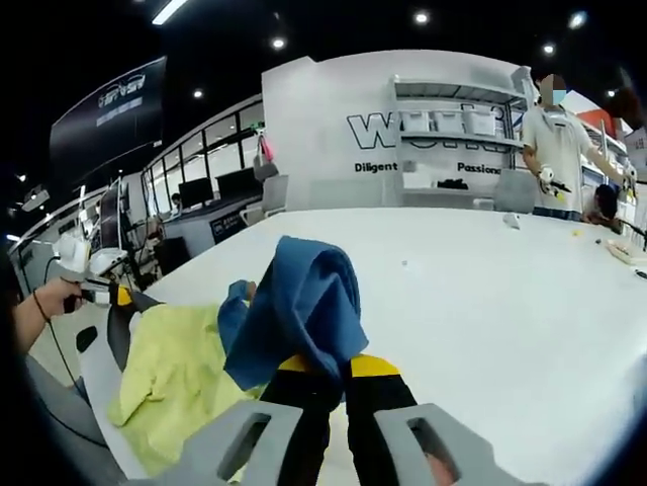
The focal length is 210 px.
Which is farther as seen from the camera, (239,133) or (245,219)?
(239,133)

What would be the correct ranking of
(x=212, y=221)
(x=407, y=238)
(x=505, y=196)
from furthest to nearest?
(x=212, y=221) > (x=505, y=196) > (x=407, y=238)

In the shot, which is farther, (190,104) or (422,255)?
(190,104)

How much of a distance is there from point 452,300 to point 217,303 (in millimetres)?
447

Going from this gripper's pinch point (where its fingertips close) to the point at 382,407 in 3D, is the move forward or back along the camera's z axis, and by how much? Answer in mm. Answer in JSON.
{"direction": "back", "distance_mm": 70}

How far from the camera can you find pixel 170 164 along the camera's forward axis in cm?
379.2

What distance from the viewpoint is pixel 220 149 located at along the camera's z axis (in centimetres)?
337.2

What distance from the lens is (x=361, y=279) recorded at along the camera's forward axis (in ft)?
1.37

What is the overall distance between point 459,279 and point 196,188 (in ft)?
10.24

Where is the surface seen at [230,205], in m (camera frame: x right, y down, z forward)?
(-1.191, -0.548, 2.171)

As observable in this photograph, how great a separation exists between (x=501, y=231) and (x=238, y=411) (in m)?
0.81

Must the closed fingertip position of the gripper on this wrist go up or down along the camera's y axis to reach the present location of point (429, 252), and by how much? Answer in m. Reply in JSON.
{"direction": "up", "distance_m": 0.057}

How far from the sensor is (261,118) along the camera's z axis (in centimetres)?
296.2

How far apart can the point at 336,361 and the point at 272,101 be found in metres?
3.12

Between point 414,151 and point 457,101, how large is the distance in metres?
0.93

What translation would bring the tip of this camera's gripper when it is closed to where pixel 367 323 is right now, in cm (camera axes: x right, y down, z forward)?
(3.5, 4.8, 17.4)

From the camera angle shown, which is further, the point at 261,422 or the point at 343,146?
the point at 343,146

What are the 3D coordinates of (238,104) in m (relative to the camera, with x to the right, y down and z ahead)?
(-1.749, -2.649, 2.828)

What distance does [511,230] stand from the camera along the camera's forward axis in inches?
22.54

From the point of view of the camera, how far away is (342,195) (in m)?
1.20

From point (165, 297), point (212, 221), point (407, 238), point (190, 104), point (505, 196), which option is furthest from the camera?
point (190, 104)

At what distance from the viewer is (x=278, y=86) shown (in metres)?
2.14

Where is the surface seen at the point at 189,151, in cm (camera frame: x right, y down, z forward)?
(-328.1, -228.4, 354.2)

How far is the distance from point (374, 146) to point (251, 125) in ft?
7.42

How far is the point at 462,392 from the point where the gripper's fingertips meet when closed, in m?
0.16

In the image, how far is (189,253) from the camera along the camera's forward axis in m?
2.12

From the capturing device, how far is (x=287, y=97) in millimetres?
2207
